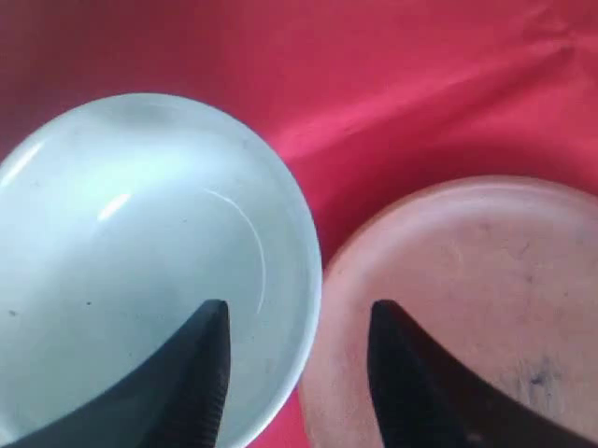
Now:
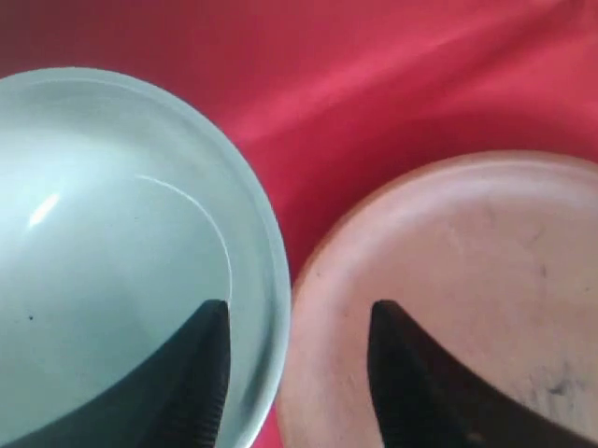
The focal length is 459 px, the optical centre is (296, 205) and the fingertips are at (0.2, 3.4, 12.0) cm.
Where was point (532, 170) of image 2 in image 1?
[524, 193]
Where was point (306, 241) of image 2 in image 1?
[330, 246]
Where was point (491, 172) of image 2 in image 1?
[489, 193]
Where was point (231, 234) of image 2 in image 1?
[267, 237]
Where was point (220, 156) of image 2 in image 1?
[267, 169]
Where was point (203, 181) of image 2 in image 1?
[248, 190]
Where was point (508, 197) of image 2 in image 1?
[503, 215]
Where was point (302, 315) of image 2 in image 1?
[325, 306]
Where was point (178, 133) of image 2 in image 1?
[233, 148]
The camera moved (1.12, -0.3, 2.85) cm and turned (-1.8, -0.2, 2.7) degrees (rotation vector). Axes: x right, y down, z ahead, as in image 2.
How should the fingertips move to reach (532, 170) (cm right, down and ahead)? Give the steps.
Same point in image 1: (524, 193)
Lens distortion: small
With the camera's turn undone = (524, 193) rotated by (1.8, 0.2, -2.7) degrees = (525, 168)
Parallax in x = 525 - 532 = -7 px, too small to triangulate
Estimated depth: about 14.8 cm
Right of the camera = (x - centre x) * depth / focal length = (532 - 296) * 14.8 / 459 = 7.6 cm
Down from the camera = (y - centre y) * depth / focal length = (170 - 205) * 14.8 / 459 = -1.1 cm
From the fingertips = (right, down, depth) - fingertips = (7.6, -1.1, 14.8) - (0.2, 3.4, 12.0) = (7.4, -4.5, 2.8) cm
Between the fingers? no
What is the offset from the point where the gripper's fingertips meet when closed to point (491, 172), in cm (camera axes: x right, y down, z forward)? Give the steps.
Same point in image 1: (489, 193)
Lens distortion: small
With the camera's turn undone = (489, 193) rotated by (1.8, 0.2, -2.7) degrees = (490, 169)
Parallax in y = 169 - 172 = -3 px, too small to triangulate
Estimated depth: about 14.9 cm
Right of the camera = (x - centre x) * depth / focal length = (491 - 296) * 14.9 / 459 = 6.3 cm
Down from the camera = (y - centre y) * depth / focal length = (172 - 205) * 14.9 / 459 = -1.1 cm
From the fingertips = (right, down, depth) - fingertips = (6.3, -1.1, 14.9) - (0.2, 3.4, 12.0) = (6.1, -4.5, 2.9) cm
Between the fingers? no
